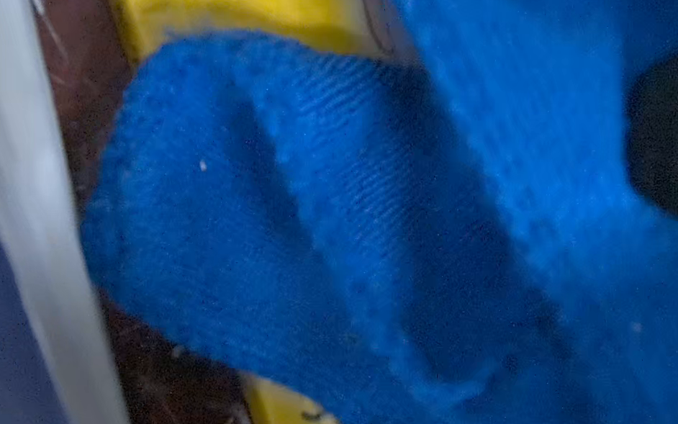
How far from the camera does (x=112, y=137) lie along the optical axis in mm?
74

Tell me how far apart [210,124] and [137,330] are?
38 millimetres

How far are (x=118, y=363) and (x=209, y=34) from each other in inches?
2.21

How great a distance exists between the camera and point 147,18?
0.247ft

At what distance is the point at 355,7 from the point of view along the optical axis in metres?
0.088

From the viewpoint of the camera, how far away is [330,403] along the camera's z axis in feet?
0.271

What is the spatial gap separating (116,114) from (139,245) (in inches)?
0.89

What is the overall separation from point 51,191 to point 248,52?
3.7 centimetres

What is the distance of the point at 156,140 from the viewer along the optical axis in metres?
0.073

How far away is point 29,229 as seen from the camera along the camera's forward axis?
2.85 inches

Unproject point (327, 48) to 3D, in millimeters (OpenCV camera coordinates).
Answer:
(-2, -27, 86)

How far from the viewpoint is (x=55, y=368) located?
0.075 metres

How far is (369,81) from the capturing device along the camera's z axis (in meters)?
0.079

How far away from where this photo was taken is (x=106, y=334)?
8.2 centimetres

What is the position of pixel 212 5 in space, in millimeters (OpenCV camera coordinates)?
(-21, -32, 79)

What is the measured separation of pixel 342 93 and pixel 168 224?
33 millimetres

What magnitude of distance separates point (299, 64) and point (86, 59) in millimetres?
36

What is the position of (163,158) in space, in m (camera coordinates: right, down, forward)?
(-0.027, -0.008, 0.074)
